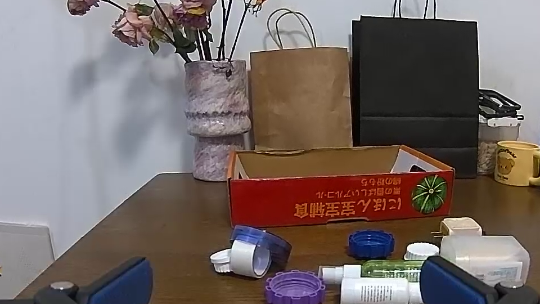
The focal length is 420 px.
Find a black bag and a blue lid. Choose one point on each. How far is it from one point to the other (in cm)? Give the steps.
Black bag: at (416, 74), depth: about 79.4 cm
Blue lid: at (366, 244), depth: about 45.4 cm
Difference in the image plane: about 30.9 cm
Depth difference = 79.4 - 45.4 = 34.0 cm
Total distance = sqrt(difference in the image plane^2 + depth difference^2) = sqrt(30.9^2 + 34.0^2) = 45.9 cm
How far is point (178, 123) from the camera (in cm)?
92.9
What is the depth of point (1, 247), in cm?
98.3
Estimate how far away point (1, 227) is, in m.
0.973
